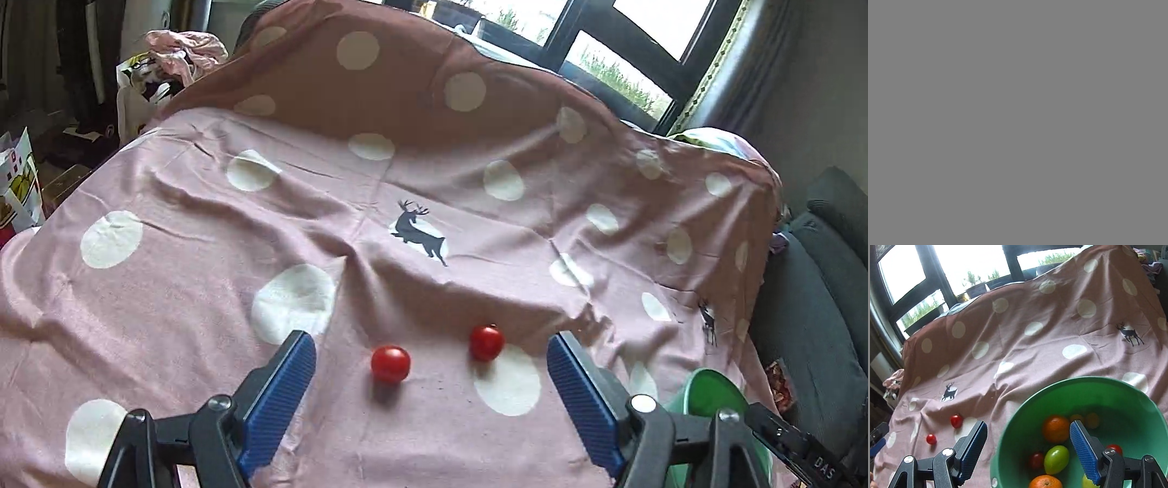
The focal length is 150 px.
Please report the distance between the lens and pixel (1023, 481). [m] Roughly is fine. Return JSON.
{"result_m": 0.15}

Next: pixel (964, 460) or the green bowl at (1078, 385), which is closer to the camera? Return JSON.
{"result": "pixel (964, 460)"}

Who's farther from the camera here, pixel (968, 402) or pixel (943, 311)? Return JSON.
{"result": "pixel (943, 311)"}

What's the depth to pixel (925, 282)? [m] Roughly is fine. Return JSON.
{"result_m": 0.89}

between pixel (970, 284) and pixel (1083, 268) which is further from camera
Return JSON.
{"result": "pixel (970, 284)"}

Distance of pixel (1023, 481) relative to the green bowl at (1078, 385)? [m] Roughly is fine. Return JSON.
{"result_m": 0.16}

